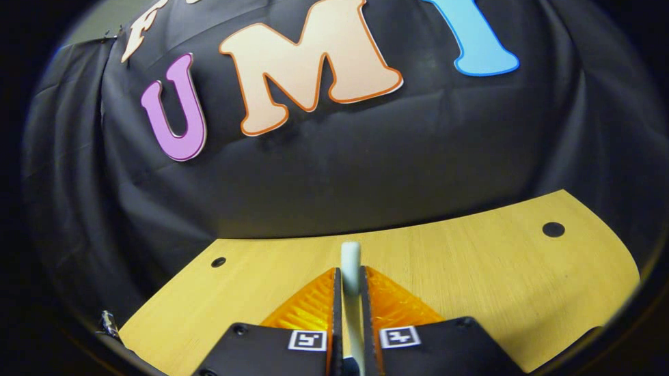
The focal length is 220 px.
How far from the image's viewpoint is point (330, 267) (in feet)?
1.47

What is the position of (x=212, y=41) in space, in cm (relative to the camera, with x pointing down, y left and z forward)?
(-39.7, 31.3, 35.6)

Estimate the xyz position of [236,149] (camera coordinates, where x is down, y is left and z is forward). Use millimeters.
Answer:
(-104, 241, 492)

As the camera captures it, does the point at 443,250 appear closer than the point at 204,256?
Yes

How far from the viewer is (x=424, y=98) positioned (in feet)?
1.23

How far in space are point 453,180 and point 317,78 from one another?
1.270ft

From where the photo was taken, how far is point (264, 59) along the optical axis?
383 mm

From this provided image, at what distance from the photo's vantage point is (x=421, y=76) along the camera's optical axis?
0.35 metres

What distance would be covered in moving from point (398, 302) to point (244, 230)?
0.61 metres

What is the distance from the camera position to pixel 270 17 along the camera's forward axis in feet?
1.11

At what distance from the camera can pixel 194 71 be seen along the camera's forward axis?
1.269ft

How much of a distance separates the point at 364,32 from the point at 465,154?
365 mm

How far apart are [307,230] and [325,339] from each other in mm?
528

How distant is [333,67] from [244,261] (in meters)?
0.59

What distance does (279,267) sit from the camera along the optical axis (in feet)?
1.61

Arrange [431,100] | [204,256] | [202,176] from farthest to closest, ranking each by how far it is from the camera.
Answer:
[204,256] > [202,176] > [431,100]

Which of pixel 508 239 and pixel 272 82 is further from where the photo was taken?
pixel 272 82

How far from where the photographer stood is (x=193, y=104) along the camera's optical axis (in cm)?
42.2

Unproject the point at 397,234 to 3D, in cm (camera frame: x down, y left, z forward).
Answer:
(12.5, -14.5, 48.7)

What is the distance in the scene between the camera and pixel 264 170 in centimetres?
51.6

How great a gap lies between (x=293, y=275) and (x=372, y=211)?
0.820 ft

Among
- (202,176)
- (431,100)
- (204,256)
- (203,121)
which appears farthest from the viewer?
(204,256)

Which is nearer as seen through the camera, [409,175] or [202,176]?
[409,175]
